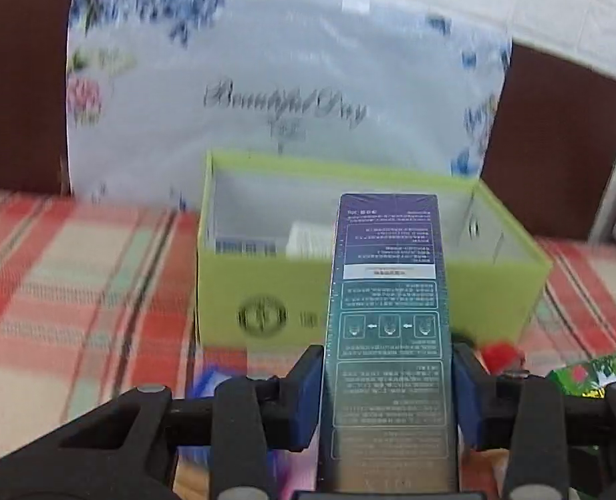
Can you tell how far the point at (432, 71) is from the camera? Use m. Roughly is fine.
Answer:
0.50m
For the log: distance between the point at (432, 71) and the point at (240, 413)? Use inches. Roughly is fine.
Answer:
19in
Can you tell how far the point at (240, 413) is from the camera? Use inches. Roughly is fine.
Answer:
3in
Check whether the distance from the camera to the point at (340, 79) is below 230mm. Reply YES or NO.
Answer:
NO
